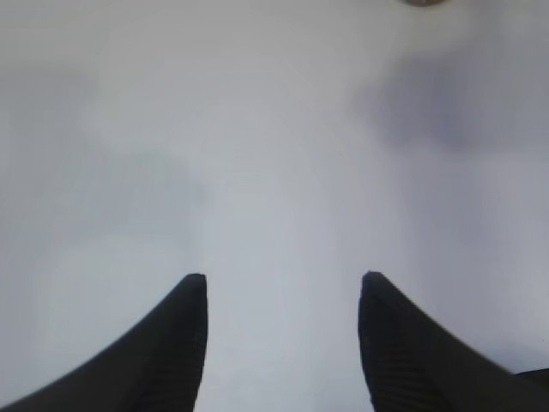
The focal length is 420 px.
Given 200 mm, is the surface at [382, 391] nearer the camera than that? yes
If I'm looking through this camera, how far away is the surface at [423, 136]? approximately 325 mm
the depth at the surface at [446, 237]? approximately 318 mm
